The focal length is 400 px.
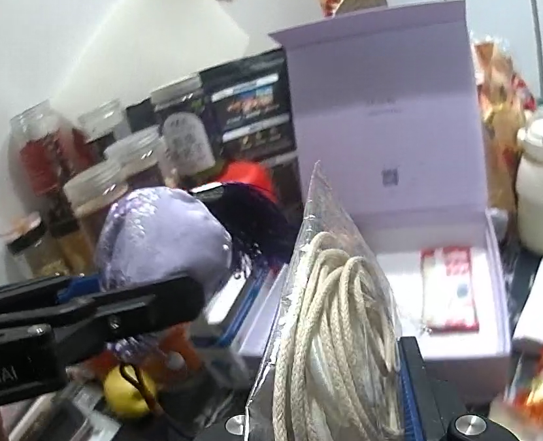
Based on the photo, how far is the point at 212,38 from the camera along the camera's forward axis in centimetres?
64.3

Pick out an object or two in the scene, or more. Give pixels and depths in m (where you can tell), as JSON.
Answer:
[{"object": "open lavender box", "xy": [485, 310], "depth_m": 0.344}, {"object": "rope", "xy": [337, 370]}, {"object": "lilac box", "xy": [383, 134], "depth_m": 0.445}, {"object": "red packet", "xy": [449, 288], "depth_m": 0.379}]

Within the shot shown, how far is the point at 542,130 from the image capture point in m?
0.332

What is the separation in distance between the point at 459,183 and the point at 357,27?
218 mm

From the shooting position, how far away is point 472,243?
43.0 cm

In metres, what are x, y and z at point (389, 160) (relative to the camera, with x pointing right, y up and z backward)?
(0.134, 0.071, -0.447)

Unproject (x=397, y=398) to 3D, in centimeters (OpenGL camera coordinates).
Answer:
(3.4, -5.0, -10.1)

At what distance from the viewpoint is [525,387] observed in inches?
9.32

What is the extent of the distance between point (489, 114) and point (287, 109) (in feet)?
0.802

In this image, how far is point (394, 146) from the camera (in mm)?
442

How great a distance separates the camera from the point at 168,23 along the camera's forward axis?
57.4 cm

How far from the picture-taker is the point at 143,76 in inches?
21.60

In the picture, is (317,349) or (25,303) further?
(25,303)

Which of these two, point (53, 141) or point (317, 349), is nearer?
point (317, 349)

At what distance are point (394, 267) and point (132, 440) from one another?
0.352 meters

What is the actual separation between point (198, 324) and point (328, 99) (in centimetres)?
29.8

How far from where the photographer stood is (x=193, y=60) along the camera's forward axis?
0.618 meters

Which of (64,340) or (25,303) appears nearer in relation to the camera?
(64,340)
